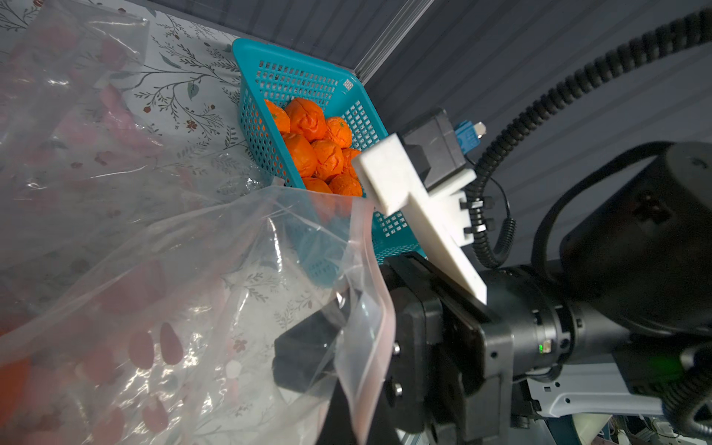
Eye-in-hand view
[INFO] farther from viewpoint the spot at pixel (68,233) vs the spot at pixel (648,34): The spot at pixel (68,233)
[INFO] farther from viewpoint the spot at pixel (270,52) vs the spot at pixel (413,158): The spot at pixel (270,52)
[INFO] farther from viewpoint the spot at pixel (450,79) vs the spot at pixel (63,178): The spot at pixel (450,79)
